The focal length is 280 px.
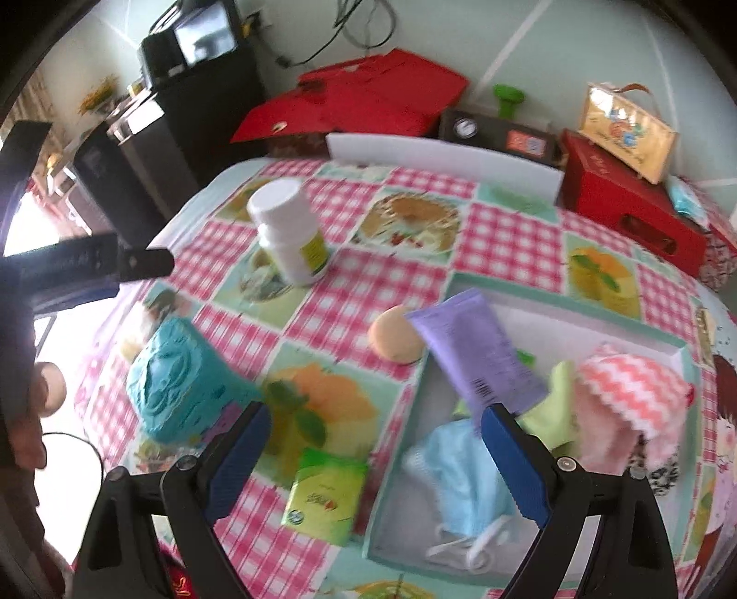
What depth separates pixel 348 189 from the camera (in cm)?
35.8

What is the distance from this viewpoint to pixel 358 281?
0.277 meters

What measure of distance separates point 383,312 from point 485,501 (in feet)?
0.544

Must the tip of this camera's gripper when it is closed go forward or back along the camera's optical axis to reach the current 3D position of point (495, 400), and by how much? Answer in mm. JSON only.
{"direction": "forward", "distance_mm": 30}

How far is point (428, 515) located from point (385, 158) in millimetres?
485

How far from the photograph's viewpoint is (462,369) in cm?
17.0

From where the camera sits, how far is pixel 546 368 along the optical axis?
203mm

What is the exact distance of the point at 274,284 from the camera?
0.289 m

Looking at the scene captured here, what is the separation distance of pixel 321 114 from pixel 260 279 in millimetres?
352

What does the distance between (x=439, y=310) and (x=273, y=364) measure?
0.486 feet

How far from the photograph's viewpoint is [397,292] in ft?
0.867

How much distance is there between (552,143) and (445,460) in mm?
437

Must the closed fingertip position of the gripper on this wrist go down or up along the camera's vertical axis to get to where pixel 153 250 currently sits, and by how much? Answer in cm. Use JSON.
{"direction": "up", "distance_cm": 8.0}

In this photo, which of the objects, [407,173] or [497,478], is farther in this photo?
[407,173]

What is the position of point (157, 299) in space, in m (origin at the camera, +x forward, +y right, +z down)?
(0.296, -0.289, -0.034)

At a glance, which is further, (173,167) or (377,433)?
(173,167)

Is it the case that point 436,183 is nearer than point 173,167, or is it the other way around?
point 436,183

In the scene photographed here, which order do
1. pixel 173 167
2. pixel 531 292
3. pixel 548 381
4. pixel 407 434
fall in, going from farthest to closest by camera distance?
pixel 173 167 → pixel 531 292 → pixel 548 381 → pixel 407 434

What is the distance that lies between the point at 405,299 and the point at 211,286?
22.9 cm

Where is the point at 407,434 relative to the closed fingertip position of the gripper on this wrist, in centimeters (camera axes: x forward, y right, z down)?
(4.7, 2.1, 3.6)

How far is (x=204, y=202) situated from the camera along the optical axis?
1.335ft

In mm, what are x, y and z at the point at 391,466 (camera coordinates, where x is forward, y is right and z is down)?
(160, 11, 88)

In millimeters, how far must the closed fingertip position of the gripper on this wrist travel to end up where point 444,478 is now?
74

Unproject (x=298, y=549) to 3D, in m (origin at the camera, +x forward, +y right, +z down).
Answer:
(0.155, -0.056, 0.166)

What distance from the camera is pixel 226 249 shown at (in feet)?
1.078

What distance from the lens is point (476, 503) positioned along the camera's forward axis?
5.29 inches

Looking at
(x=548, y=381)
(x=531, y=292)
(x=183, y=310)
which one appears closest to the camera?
(x=548, y=381)
